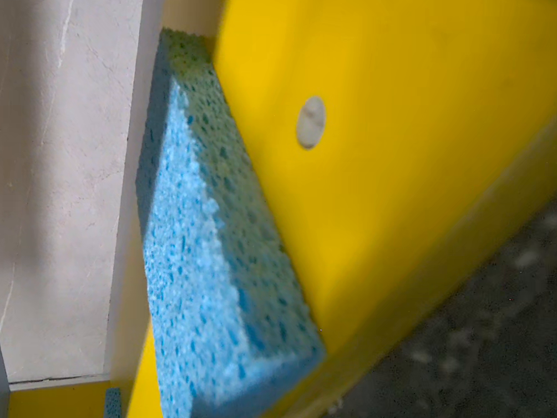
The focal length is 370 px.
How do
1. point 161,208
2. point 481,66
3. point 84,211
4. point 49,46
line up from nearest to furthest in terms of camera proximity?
1. point 481,66
2. point 161,208
3. point 49,46
4. point 84,211

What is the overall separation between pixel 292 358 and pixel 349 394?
23 mm

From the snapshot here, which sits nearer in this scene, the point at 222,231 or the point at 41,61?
the point at 222,231

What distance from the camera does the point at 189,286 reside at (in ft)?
0.31

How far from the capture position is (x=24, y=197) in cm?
42.9

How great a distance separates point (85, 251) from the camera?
0.52m

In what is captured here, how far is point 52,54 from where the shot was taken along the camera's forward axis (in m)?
0.35

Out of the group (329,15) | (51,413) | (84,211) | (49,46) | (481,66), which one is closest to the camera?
(481,66)

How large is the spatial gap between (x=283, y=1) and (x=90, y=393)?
0.48m

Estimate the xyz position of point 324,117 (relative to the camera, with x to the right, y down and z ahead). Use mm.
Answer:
(8, -16, 76)

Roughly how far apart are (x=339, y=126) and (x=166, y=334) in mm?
75

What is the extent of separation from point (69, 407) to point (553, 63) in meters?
0.51

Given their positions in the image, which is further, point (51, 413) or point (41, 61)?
point (51, 413)

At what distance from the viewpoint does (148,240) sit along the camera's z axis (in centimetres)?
13.2

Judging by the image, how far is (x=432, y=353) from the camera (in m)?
0.07

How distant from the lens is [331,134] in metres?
0.07

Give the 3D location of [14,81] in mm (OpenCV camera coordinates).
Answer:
(-279, -128, 351)

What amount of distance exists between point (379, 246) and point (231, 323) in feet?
0.10

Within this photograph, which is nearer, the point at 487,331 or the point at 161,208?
the point at 487,331

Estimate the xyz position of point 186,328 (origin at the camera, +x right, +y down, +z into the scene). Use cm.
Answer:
(-2.4, 2.9, 9.4)

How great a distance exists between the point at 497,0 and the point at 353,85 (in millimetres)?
23

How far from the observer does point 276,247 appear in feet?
0.28

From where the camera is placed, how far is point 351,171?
2.75 inches
